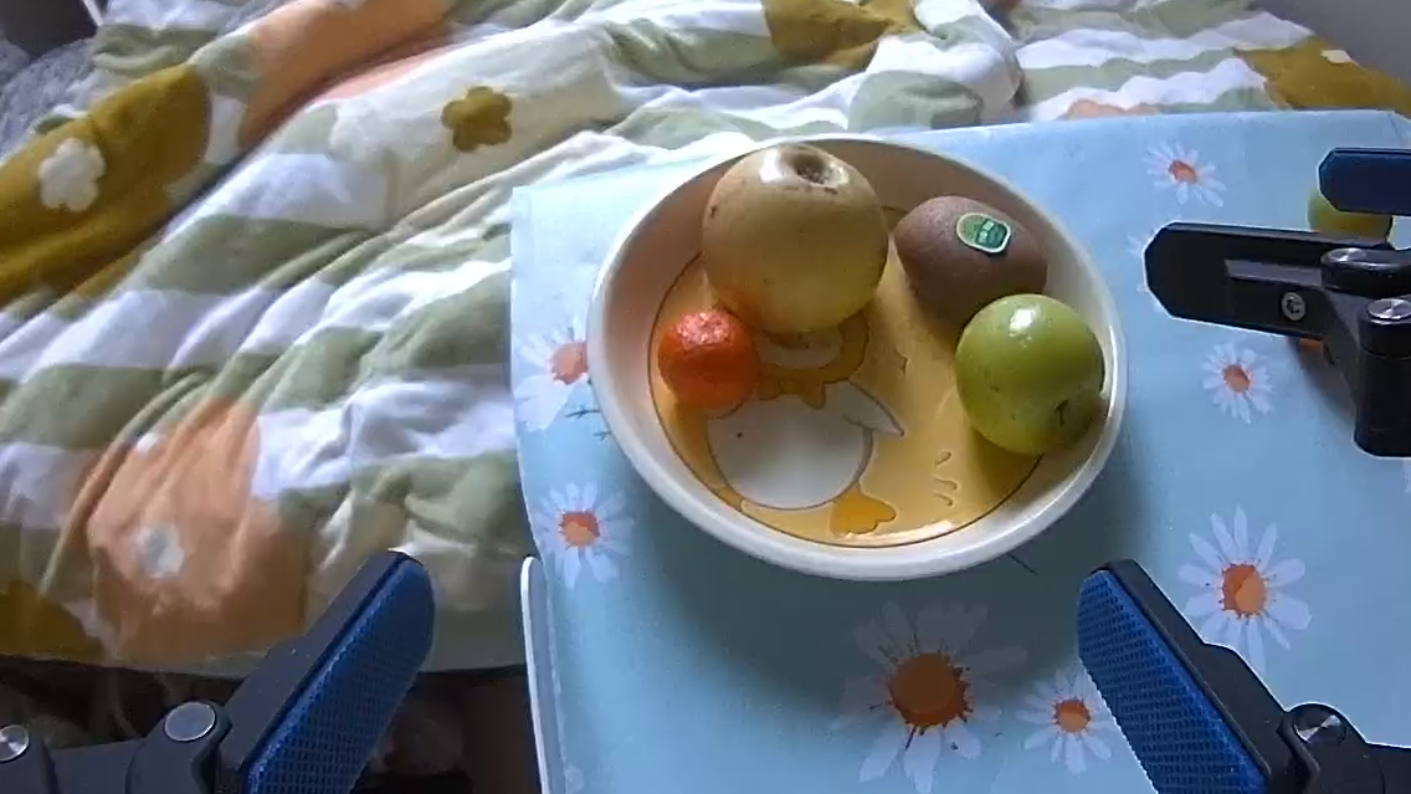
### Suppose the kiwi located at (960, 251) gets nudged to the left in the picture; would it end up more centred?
yes

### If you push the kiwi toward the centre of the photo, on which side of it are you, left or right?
right

